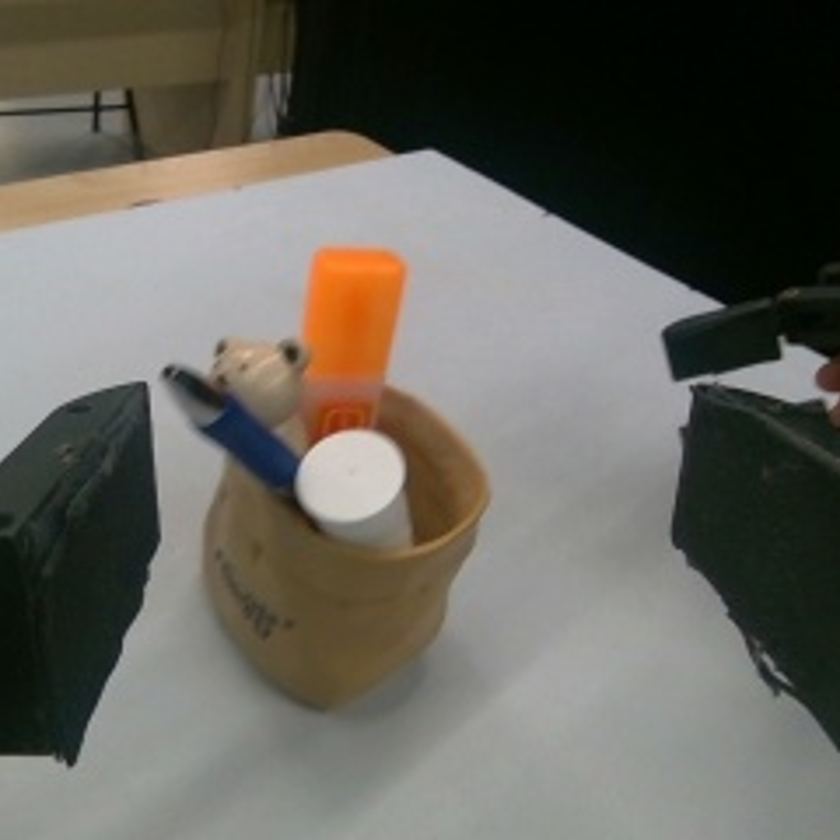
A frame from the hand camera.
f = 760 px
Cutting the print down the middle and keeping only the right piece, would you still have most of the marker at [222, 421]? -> no
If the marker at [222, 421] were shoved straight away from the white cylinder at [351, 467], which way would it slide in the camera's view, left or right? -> left
